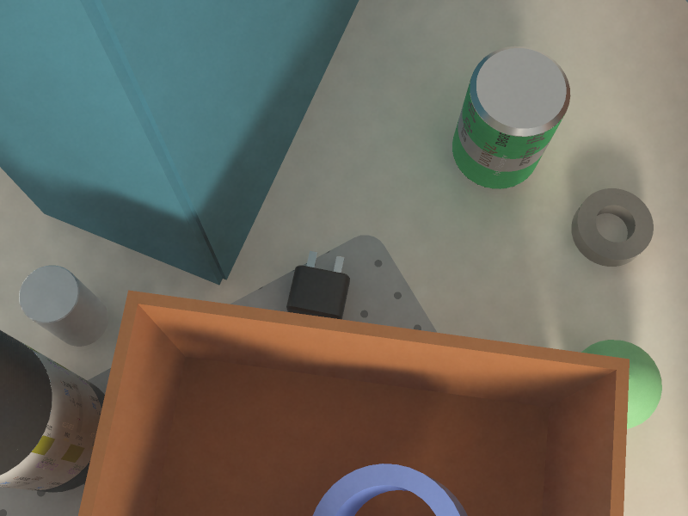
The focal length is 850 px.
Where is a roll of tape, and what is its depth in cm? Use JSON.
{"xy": [622, 209], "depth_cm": 69.8}
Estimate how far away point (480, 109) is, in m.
0.620
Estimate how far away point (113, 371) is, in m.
0.497
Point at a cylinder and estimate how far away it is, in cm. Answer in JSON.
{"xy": [63, 305], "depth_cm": 60.1}
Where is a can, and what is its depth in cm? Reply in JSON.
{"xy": [509, 116], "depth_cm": 61.7}
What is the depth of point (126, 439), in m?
0.526
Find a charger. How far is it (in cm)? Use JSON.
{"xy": [318, 290], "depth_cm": 66.6}
